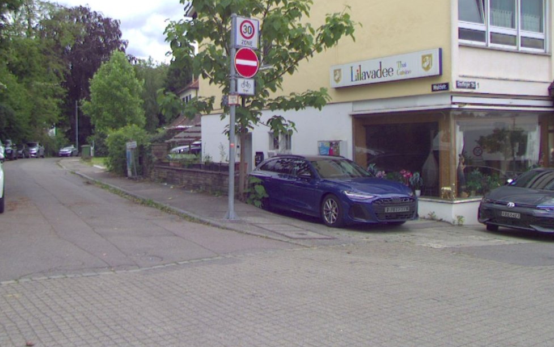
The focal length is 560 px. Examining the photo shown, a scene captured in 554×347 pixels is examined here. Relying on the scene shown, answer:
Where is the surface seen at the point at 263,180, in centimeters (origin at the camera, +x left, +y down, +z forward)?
(37, 16, 1427)

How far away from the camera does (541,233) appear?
522 inches

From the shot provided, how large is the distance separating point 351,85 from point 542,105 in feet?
15.7

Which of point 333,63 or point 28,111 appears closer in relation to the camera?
point 333,63

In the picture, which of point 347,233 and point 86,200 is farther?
point 86,200

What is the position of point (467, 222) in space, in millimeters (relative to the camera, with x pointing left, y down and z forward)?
(-4291, 1061, 13809)

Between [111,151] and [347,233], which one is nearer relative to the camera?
[347,233]

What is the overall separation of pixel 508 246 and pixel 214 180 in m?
7.42

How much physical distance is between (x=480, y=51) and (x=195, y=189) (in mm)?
7973

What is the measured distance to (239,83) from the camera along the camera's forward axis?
35.8ft

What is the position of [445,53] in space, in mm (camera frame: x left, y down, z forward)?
(-3816, -2666, 13534)

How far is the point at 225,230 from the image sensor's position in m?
9.93

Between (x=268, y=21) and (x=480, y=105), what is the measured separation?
17.8 ft

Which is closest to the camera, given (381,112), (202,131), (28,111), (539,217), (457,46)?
(539,217)

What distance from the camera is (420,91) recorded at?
14206 mm

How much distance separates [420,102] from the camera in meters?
14.3

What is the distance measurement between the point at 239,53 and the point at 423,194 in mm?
5961

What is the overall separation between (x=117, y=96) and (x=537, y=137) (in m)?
33.6

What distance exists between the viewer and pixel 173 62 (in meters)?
14.0

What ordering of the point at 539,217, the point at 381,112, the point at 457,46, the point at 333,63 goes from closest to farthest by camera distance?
the point at 539,217, the point at 457,46, the point at 381,112, the point at 333,63

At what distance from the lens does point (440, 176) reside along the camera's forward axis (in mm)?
14212

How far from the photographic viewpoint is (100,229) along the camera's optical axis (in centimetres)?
955

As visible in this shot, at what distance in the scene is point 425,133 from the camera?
63.2ft
